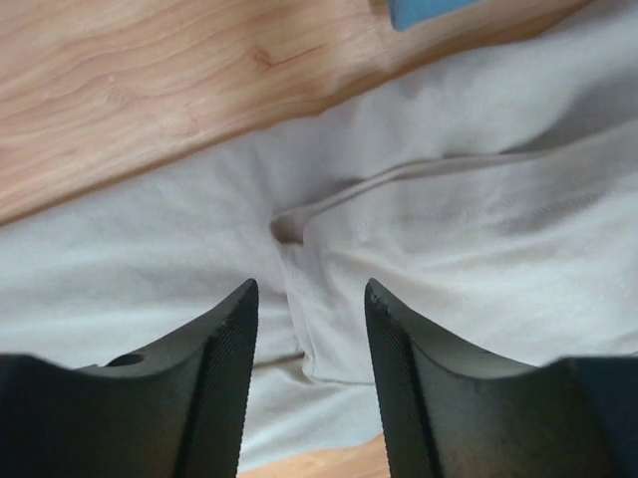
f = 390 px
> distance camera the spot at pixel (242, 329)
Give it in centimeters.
12
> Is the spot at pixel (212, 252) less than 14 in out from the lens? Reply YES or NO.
YES.
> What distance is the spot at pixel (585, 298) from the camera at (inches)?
8
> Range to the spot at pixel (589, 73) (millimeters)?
143
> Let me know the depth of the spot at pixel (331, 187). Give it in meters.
0.16
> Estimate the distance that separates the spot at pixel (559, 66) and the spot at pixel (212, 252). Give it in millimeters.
156
